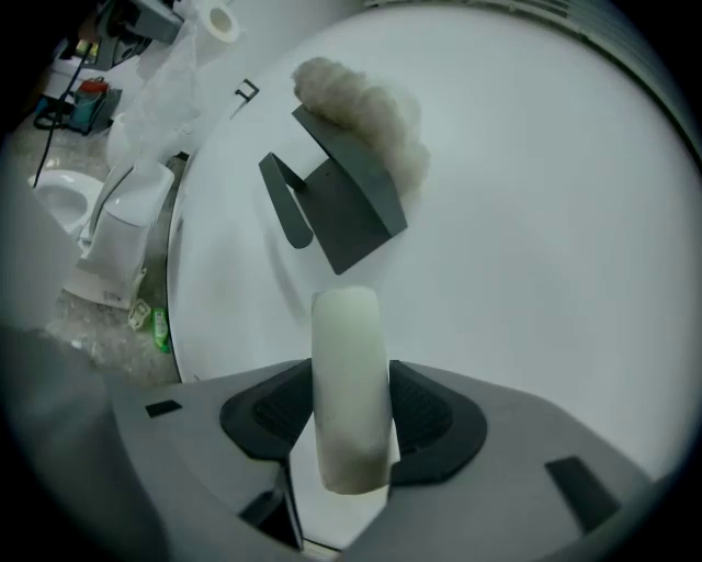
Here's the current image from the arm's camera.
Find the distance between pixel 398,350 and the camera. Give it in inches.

5.9 in or so.

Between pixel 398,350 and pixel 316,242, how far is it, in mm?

Best guess: 154 mm.

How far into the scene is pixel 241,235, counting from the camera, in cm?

28.0 cm or so.

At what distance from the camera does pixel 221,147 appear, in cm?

The camera is 49.4 cm from pixel 221,147.

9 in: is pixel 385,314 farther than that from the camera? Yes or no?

no

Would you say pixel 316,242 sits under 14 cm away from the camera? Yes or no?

no

